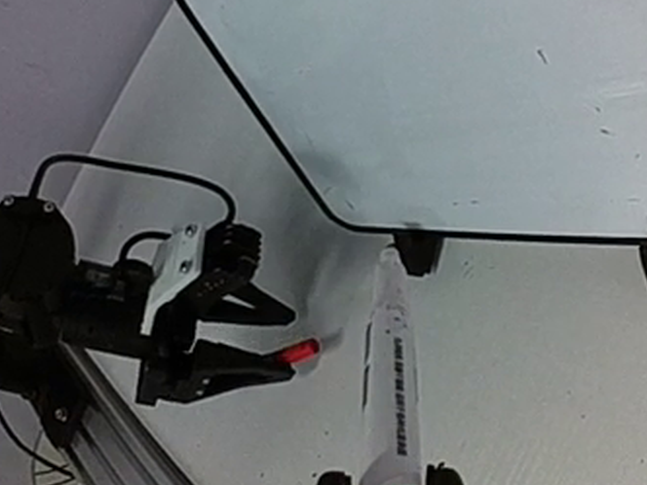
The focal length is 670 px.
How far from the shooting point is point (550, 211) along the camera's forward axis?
1.128ft

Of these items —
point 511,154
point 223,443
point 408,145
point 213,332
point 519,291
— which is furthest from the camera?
point 213,332

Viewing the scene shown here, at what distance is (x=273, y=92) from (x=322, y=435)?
0.752ft

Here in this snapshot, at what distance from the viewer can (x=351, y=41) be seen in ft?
1.022

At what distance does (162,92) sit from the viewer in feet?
2.378

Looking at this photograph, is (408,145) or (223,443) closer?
(408,145)

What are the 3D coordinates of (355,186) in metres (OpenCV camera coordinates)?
(0.020, -0.035, 0.412)

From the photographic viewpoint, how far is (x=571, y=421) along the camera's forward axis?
0.341 meters

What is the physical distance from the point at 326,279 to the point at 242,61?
18.2 centimetres

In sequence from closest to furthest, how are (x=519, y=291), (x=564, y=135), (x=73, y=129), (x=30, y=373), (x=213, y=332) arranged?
(x=564, y=135) → (x=519, y=291) → (x=213, y=332) → (x=30, y=373) → (x=73, y=129)

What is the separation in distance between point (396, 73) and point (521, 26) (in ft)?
0.251

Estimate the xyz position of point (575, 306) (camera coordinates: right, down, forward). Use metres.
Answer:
(0.141, 0.038, 0.359)

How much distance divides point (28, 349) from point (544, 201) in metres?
0.537

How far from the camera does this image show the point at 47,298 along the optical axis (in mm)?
352

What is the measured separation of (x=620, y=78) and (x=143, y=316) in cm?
29.9

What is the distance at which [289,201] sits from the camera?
0.535 metres

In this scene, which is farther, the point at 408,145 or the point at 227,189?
the point at 227,189

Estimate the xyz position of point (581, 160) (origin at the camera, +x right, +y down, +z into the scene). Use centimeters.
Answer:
(12.3, -3.8, 30.1)

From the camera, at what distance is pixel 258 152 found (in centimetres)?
58.0

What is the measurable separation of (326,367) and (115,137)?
44.3 cm

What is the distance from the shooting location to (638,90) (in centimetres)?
25.0

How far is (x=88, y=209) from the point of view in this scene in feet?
2.484
